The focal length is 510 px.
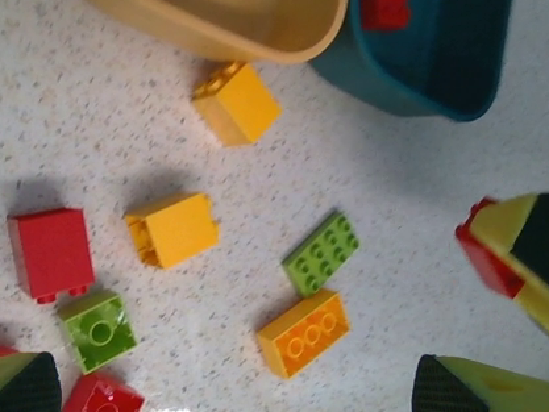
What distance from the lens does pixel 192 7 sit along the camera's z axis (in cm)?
31.1

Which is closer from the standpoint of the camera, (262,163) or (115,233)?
(115,233)

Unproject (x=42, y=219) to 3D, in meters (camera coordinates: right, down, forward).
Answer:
(-0.111, 0.006, 0.236)

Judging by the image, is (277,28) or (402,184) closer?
(277,28)

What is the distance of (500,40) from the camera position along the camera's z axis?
0.408 m

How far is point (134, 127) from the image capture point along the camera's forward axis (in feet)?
0.967

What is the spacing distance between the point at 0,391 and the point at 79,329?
8.04 inches

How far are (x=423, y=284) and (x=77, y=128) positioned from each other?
12.67 inches

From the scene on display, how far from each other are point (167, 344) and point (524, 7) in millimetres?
500

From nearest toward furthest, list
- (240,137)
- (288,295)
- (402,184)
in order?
(240,137), (288,295), (402,184)

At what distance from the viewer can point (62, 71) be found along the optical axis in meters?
0.268

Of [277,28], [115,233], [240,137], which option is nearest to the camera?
[115,233]

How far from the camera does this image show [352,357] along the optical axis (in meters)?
0.409

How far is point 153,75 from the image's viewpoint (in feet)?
0.986

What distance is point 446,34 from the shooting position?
442 mm

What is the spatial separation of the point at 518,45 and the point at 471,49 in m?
0.157

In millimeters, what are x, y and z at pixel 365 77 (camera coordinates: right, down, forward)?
(58, -84, 336)

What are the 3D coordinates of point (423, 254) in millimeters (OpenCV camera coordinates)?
(128, 42, 459)

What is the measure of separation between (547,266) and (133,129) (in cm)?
22.9

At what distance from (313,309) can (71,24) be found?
0.768 ft

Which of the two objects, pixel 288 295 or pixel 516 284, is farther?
pixel 288 295

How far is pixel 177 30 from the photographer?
259mm

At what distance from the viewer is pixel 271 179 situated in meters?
0.357
